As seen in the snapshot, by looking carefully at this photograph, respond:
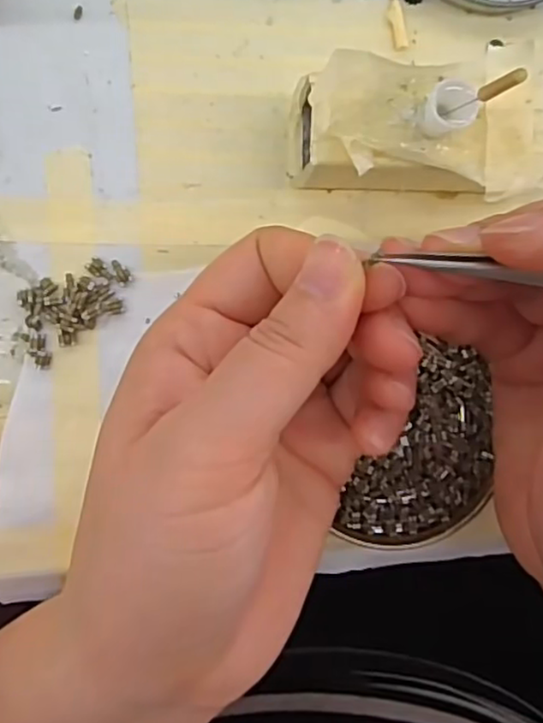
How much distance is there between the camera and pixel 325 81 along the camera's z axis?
7.08 inches

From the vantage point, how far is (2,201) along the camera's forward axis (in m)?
0.211

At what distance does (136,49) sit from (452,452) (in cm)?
17.6

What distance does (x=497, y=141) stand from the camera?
193mm

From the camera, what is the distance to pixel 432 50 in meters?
0.223

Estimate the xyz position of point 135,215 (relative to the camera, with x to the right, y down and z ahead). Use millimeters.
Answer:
(-46, -50, 215)

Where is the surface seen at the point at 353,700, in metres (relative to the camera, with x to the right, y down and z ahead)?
(0.035, 0.142, 0.302)

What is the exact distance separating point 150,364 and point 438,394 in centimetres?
10.5

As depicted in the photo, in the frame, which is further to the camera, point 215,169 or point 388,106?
point 215,169

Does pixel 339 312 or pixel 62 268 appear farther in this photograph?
pixel 62 268

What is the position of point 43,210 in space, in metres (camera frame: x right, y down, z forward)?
(-0.077, -0.051, 0.212)

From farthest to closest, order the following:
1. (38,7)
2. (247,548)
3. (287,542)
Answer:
1. (38,7)
2. (287,542)
3. (247,548)

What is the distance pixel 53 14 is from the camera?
20.9 centimetres

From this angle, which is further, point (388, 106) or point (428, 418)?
point (428, 418)

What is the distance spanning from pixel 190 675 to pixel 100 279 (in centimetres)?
11.8

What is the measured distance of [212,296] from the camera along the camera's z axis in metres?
0.169

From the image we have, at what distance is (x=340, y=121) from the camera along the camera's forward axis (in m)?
0.187

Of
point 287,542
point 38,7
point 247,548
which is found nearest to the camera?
point 247,548

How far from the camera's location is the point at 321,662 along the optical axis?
1.033 feet

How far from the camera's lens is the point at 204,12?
21.4 centimetres

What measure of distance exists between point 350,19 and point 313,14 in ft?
0.044

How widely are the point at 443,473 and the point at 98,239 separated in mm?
140

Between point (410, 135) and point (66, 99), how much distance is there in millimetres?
117
